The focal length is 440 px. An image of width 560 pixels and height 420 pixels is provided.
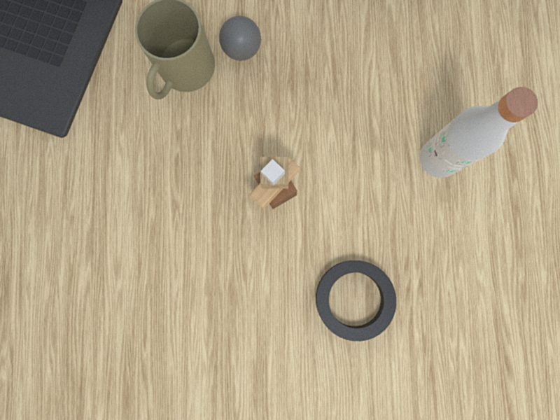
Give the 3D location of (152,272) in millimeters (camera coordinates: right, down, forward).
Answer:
(-186, 91, 639)

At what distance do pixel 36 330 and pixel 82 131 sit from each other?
29.8 centimetres

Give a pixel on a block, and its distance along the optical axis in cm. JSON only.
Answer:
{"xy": [273, 172], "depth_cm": 52.2}

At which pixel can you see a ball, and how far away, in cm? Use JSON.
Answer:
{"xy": [240, 38], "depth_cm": 61.6}

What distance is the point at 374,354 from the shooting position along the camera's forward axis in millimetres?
619

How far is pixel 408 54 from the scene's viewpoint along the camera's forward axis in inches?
26.32

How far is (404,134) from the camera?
0.654 m

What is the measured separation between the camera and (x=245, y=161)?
65.5 centimetres

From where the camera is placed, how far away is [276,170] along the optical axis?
1.712ft

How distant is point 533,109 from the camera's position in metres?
0.418

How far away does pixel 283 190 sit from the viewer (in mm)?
603

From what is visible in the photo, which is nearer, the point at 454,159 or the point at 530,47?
the point at 454,159

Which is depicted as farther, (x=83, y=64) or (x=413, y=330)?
(x=83, y=64)

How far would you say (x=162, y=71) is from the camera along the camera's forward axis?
0.603 m

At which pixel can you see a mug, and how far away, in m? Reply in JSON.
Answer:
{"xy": [172, 39], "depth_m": 0.666}

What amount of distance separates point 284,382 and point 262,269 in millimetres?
160

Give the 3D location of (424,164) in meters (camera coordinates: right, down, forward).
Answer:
(0.210, -0.066, 0.636)

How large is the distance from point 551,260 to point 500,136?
10.30 inches

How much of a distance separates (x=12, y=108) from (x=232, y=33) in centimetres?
35.2

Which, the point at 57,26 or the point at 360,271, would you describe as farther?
the point at 57,26
